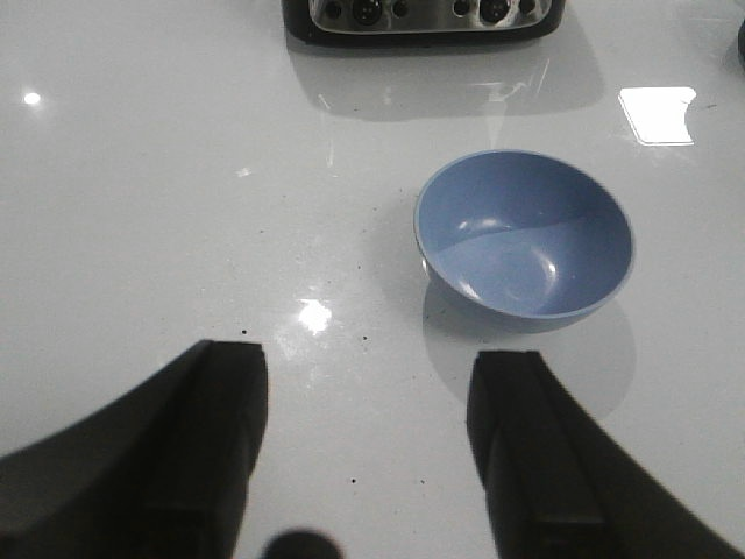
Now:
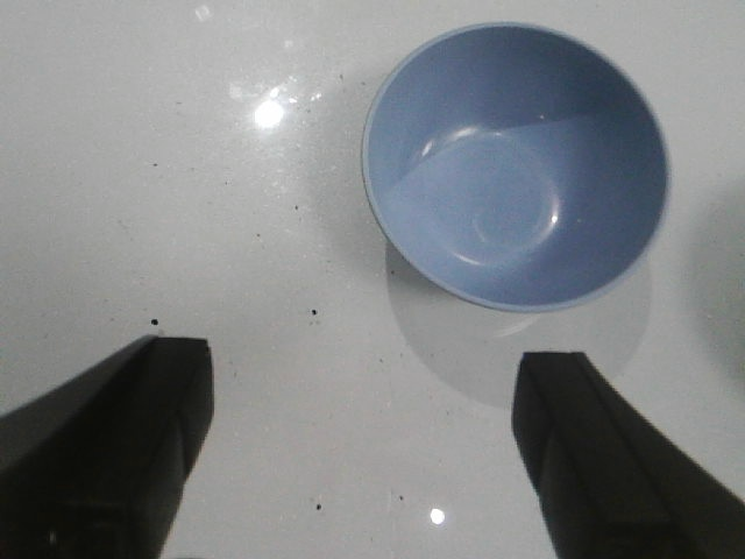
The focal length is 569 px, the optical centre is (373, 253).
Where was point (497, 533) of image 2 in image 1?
hidden
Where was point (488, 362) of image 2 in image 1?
hidden
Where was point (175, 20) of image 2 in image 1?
[288, 149]
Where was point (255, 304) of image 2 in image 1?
[320, 328]
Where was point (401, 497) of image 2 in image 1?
[421, 481]
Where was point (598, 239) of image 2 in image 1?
[586, 295]
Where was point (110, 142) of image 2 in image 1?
[231, 215]
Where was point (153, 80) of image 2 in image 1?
[267, 181]
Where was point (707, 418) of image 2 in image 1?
[685, 452]
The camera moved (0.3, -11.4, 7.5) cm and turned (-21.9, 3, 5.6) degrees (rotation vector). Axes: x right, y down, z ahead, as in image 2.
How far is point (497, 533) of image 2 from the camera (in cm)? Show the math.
Same point in image 1: hidden, so can't triangulate
Estimated depth ≈ 26.1 cm
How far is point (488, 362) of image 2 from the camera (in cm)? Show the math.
Same point in image 1: hidden, so can't triangulate
Estimated depth ≈ 28.1 cm
